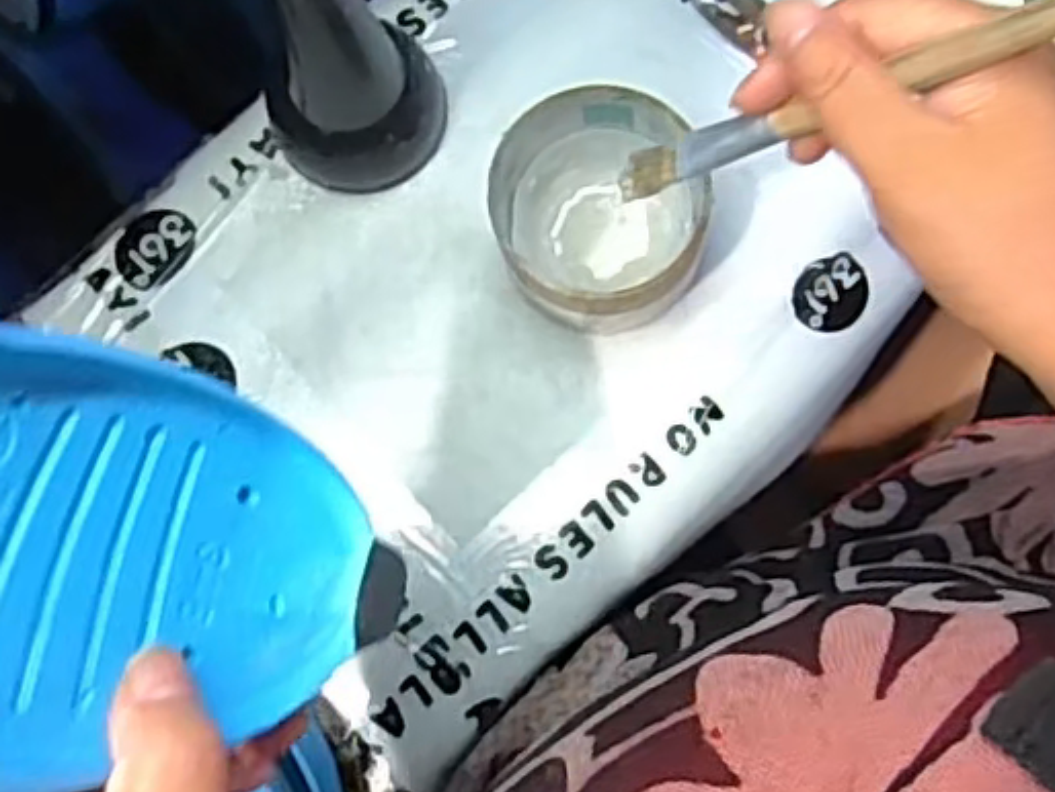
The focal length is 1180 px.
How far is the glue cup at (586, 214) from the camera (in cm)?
45.7
